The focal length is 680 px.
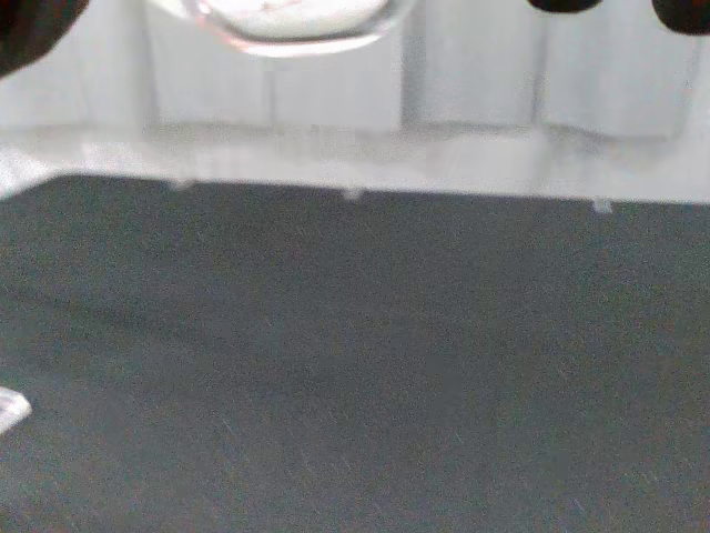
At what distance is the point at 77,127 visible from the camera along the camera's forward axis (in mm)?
1065

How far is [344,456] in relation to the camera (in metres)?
0.397

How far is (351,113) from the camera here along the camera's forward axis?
918 millimetres

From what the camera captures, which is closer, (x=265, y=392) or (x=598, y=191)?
(x=265, y=392)

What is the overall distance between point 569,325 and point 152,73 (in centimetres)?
73.2

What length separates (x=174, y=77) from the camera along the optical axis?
978mm

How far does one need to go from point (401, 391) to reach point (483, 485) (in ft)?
0.313

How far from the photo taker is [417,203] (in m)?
0.770

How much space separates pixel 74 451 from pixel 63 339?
0.145m

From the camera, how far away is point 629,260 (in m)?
0.612

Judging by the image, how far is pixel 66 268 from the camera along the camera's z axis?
657 millimetres

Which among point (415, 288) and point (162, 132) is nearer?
point (415, 288)

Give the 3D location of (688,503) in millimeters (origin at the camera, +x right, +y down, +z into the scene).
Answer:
(171, 122, 353)

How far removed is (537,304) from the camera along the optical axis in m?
0.547

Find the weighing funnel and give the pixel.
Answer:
(291,22)

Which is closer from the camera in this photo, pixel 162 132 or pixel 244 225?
pixel 244 225

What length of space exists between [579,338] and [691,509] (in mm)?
166

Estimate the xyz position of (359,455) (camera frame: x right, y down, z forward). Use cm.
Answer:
(0.1, 11.0, 39.8)
